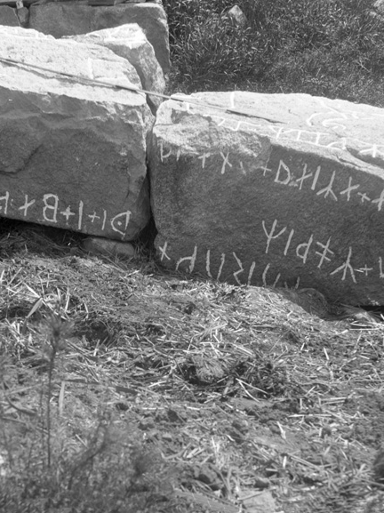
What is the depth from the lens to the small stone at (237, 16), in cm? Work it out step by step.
Edge pixels: (230, 7), (244, 25)
Physical span across the view ≈ 19.2 cm
Span in pixels = √((244 − 230)² + (25 − 7)²) = 23 px
Focal length ≈ 780 px
Depth = focal length × physical span ÷ span in pixels = 780 × 19.2 ÷ 23 = 651.1 cm
